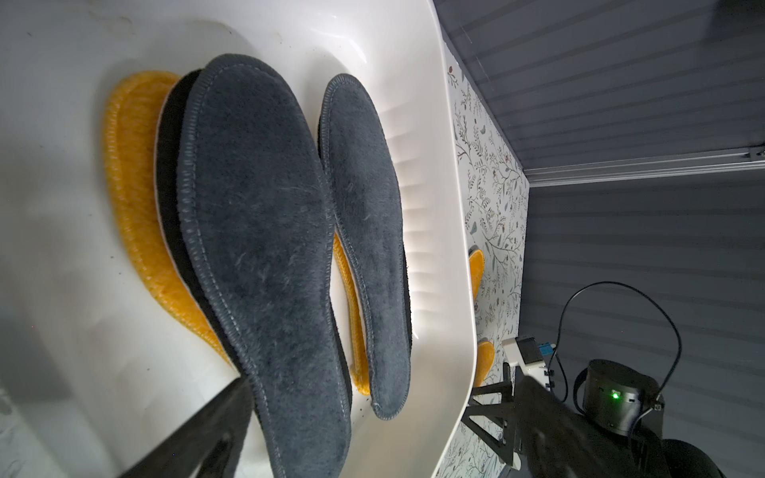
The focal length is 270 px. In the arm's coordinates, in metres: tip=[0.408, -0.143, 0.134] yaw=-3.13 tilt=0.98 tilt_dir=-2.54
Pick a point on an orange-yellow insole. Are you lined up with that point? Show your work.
Orange-yellow insole: at (136, 98)
Spot straight below the gripper: (268, 341)
Error right in the picture ≈ -0.051 m
Error up in the picture ≈ 0.111 m
Picture right, in the arm's axes = (cos(yaw), sin(yaw)) = (cos(-3.13), sin(-3.13)) = (-1.000, -0.012)
Picture up, in the arm's axes = (-sin(yaw), cos(yaw)) = (0.012, -1.000)
Move = error right × picture right + error up × picture up = -0.051 × (-1.000, -0.012) + 0.111 × (0.012, -1.000) = (0.052, -0.110) m
Goal = tip + move = (0.408, -0.143) + (0.052, -0.110) = (0.460, -0.253) m
Distance to move = √(0.052² + (-0.110)²) = 0.122 m
Lined up (within 0.02 m)? 0.122 ≥ 0.02, so no
